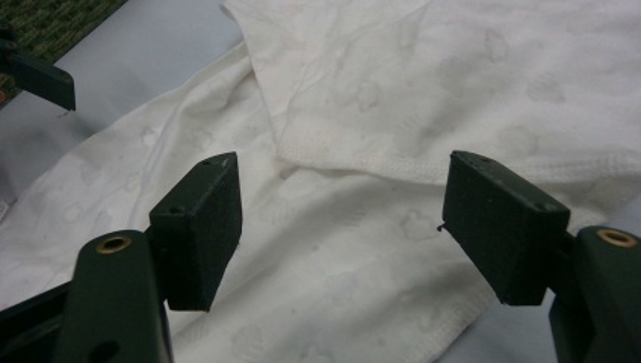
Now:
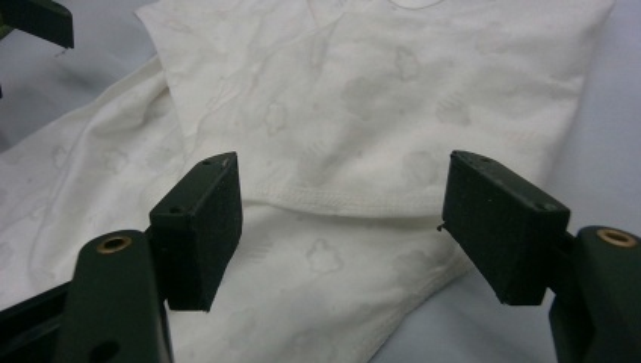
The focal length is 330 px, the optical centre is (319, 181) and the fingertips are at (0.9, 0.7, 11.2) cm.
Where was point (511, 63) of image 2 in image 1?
[608, 42]
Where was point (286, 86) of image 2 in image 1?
[376, 67]
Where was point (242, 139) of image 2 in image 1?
[334, 116]
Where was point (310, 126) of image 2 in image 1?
[405, 101]
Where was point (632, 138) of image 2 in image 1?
out of view
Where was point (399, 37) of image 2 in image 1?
[488, 20]
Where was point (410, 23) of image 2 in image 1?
[498, 7]
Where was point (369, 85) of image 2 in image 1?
[461, 64]
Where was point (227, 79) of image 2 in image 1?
[309, 64]
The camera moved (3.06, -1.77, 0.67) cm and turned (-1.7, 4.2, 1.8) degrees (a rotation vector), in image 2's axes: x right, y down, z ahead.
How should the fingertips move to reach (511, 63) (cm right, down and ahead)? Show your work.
Same point in image 1: (608, 42)
Lens distortion: small
With the camera's turn undone = (608, 42) rotated by (1.7, -4.2, -1.8) degrees = (567, 31)
Parallax in x = 567 - 511 = 56 px
Pixels from centre = 567 - 319 = 248 px
Depth = (focal length * move right - pixels from centre * move ahead) / parallax = (330 * 3.06 - 248 * 0.67) / 56 = (1009.8 - 166.16) / 56 = 843.64 / 56 = 15.1 cm
Right of the camera: about 8.9 cm
Down from the camera: about -5.5 cm
From the fingertips = (right, down, depth) - fingertips = (8.9, -5.5, 15.1) - (0.9, 0.7, 11.2) = (8.0, -6.2, 3.9) cm
If I closed now, would that point be between the fingertips? no
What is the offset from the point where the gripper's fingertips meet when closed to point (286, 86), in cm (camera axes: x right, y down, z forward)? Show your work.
Same point in image 1: (376, 67)
Lens distortion: small
With the camera's turn undone = (376, 67) rotated by (1.7, -4.2, -1.8) degrees = (348, 56)
Parallax in x = 348 - 286 = 62 px
Pixels from centre = 348 - 319 = 29 px
Depth = (focal length * move right - pixels from centre * move ahead) / parallax = (330 * 3.06 - 29 * 0.67) / 62 = (1009.8 - 19.43) / 62 = 990.37 / 62 = 16.0 cm
Right of the camera = (x - centre x) * depth / focal length = (286 - 319) * 16.0 / 330 = -1.6 cm
Down from the camera = (y - centre y) * depth / focal length = (86 - 181) * 16.0 / 330 = -4.6 cm
From the fingertips = (right, down, depth) - fingertips = (-1.6, -4.6, 16.0) - (0.9, 0.7, 11.2) = (-2.5, -5.3, 4.8) cm
If I closed now, would that point be between the fingertips? no
